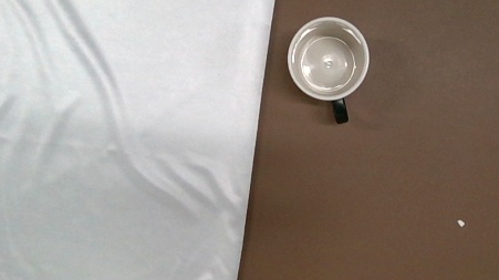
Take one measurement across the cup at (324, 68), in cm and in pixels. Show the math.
Physical size ~ 10.4 cm
Edges: (313, 97), (343, 20)
Size in pixels = sqrt((343 - 313)**2 + (97 - 20)**2) = 83 px
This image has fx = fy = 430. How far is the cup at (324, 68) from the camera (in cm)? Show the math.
Distance = focal length * physical size / size in pixels = 430 * 10.4 / 83 = 53.9 cm
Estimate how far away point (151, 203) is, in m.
0.621
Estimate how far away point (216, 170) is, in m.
0.608
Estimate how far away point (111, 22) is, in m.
0.586
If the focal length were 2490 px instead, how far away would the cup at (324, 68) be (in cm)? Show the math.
Distance = focal length * physical size / size in pixels = 2490 * 10.4 / 83 = 312.0 cm
